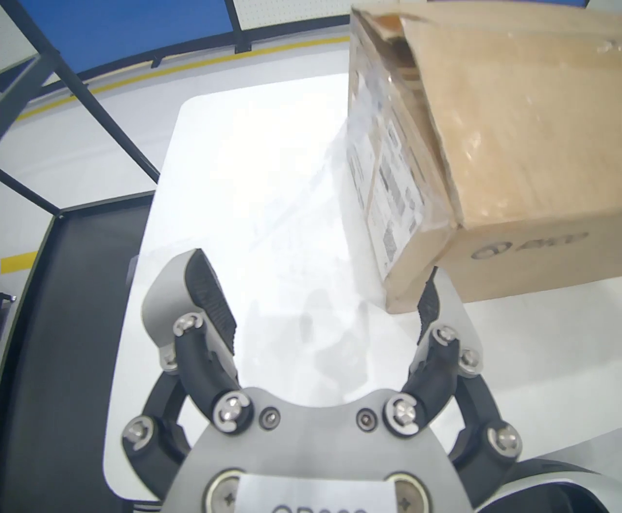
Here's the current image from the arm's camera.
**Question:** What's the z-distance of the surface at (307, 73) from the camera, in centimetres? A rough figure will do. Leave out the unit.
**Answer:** 153

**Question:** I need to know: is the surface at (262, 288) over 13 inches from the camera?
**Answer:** no

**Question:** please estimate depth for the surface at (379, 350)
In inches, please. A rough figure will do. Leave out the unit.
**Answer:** 9

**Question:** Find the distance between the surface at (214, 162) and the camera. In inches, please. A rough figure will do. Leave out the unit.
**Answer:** 14

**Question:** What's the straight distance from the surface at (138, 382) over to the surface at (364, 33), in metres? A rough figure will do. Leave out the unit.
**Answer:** 0.38

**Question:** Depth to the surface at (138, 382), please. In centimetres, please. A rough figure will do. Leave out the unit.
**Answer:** 23

